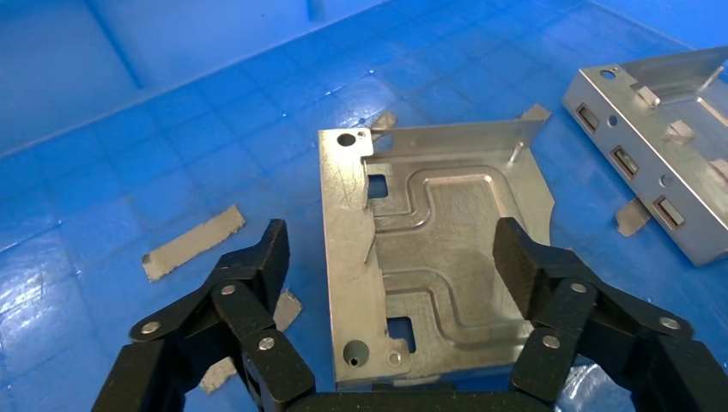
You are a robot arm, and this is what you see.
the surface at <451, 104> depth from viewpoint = 12.6 in.
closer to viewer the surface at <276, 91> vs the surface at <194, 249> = The surface at <194, 249>.
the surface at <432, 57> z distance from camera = 13.8 in.
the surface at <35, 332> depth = 8.3 in.
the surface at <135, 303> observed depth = 8.6 in.
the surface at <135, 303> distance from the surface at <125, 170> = 4.3 in.
